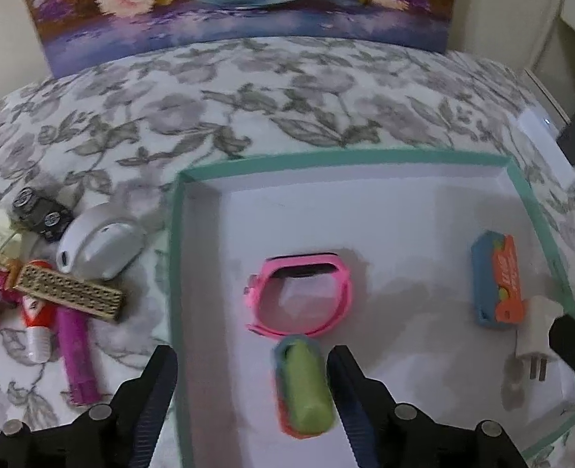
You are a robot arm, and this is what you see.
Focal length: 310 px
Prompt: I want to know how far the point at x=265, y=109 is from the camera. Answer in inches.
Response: 10.9 inches or so.

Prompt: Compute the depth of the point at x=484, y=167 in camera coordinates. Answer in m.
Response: Its depth is about 0.244 metres.

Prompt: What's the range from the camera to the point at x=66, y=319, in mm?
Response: Depth: 167 millimetres.

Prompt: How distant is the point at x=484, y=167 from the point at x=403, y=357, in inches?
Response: Best guess: 7.5 inches.

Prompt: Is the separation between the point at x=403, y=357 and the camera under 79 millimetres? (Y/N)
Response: N

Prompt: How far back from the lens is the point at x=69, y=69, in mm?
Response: Close to 338 millimetres.

